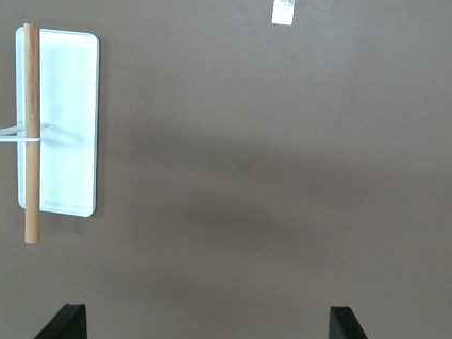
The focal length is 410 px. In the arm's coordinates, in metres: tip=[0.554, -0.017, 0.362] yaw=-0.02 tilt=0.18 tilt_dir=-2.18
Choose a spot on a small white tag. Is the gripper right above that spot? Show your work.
Small white tag: at (282, 11)
Where the gripper would land: (256, 138)
Offset right in the picture ≈ 0.032 m
Offset up in the picture ≈ 0.153 m
Picture right, in the arm's axes = (cos(yaw), sin(yaw)) = (cos(-0.02), sin(-0.02)) = (1.000, -0.020)
Picture up, in the arm's axes = (-sin(yaw), cos(yaw)) = (0.020, 1.000)
Move = offset right · picture right + offset up · picture up = 0.032 · (1.000, -0.020) + 0.153 · (0.020, 1.000) = (0.035, 0.152) m
New position = tip + move = (0.554, -0.017) + (0.035, 0.152) = (0.589, 0.135) m
Length of the move = √(0.035² + 0.152²) = 0.156 m
Lined up (within 0.02 m)? 0.156 ≥ 0.02, so no
